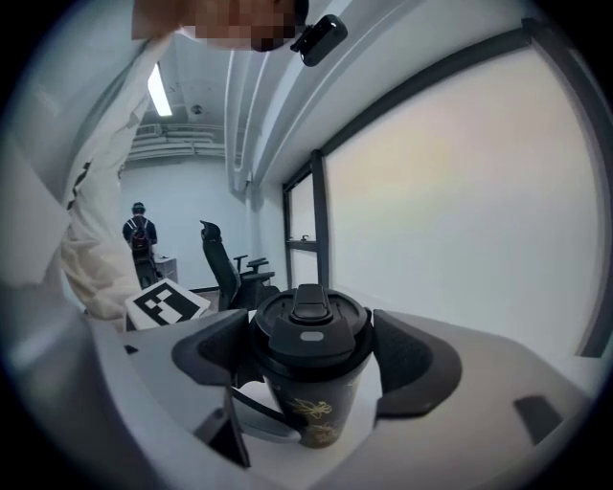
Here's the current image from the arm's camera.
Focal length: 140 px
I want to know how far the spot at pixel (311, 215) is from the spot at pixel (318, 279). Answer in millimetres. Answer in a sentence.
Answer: The 3D distance between the spot at pixel (311, 215) and the spot at pixel (318, 279) comes to 665 millimetres.
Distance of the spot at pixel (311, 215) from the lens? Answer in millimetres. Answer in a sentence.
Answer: The distance between the lens and the spot at pixel (311, 215) is 1510 millimetres.
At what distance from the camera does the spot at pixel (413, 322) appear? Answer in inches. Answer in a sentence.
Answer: Looking through the camera, the spot at pixel (413, 322) is about 2.8 inches away.
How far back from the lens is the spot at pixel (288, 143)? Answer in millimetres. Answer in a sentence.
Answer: The range from the camera to the spot at pixel (288, 143) is 1142 millimetres.
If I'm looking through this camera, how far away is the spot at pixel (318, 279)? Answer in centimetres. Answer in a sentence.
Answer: In camera coordinates, the spot at pixel (318, 279) has a depth of 128.4 centimetres.
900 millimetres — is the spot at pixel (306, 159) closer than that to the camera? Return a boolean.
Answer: False
